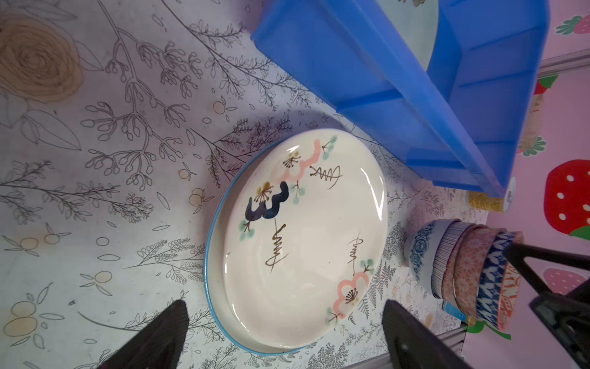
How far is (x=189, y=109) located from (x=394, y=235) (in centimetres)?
32.4

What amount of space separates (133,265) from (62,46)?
0.420 ft

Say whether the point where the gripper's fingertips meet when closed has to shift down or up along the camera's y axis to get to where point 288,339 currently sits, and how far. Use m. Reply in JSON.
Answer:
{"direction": "down", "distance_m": 0.077}

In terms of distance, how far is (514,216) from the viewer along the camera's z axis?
1.939 ft

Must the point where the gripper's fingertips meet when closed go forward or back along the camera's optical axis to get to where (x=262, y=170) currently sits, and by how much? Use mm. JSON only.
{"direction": "forward", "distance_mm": 61}

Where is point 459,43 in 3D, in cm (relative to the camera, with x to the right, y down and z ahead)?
(28.5, -23.1, 34.1)

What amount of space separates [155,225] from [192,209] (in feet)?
0.087

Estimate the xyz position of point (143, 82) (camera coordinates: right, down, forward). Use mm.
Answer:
(-93, -68, 135)

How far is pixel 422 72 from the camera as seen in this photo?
0.128 meters

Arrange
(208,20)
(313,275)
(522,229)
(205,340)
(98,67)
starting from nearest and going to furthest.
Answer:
(98,67) → (208,20) → (205,340) → (313,275) → (522,229)

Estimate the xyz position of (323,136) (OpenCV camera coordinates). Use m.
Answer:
(0.032, -0.047, 0.183)

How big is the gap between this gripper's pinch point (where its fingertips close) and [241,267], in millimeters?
78

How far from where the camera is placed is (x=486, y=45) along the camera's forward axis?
0.329 meters

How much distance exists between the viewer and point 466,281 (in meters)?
0.251

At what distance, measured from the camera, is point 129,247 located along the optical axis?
5.61 inches

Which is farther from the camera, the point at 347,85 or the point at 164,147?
the point at 347,85

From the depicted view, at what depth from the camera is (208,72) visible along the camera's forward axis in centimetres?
15.4

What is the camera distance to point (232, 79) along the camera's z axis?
6.44 inches

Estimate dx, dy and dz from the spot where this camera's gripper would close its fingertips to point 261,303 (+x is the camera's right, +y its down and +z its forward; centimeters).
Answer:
(-2.1, 3.9, 8.7)

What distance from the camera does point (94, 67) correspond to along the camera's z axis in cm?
12.2

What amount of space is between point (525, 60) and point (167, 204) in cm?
47.8

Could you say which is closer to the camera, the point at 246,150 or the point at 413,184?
the point at 246,150

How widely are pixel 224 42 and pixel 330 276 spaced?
232 millimetres

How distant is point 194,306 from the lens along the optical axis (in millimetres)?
173

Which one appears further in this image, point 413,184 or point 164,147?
point 413,184

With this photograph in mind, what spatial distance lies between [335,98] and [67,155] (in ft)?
0.668

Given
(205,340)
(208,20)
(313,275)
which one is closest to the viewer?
(208,20)
